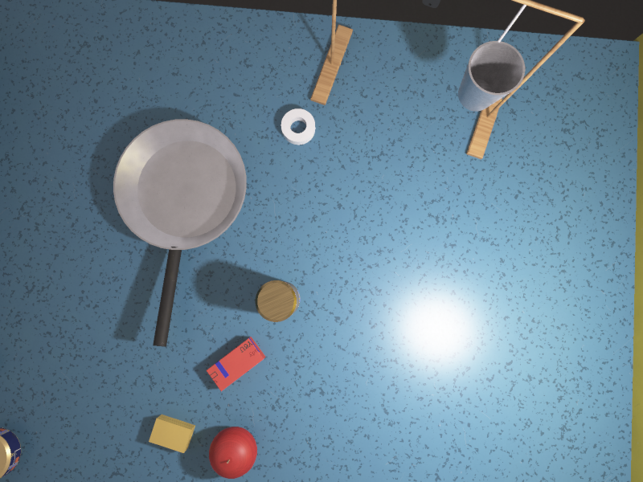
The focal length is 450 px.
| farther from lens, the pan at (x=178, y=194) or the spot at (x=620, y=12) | the spot at (x=620, y=12) |
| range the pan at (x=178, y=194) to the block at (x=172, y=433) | 429 millimetres |
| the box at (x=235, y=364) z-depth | 794 millimetres |
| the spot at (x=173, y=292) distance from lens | 784 millimetres |
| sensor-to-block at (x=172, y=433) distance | 786 millimetres |
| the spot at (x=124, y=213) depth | 813 millimetres |
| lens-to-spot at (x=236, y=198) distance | 839 millimetres |
